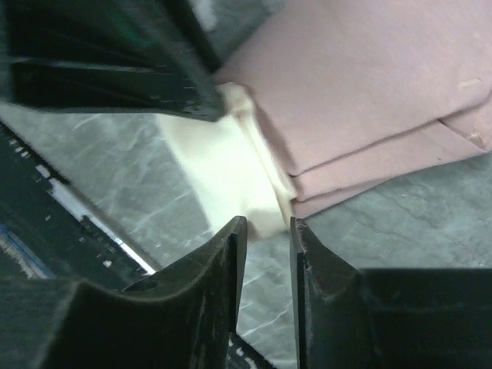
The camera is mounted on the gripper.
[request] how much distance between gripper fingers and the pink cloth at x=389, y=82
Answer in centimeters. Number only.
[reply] 7.9
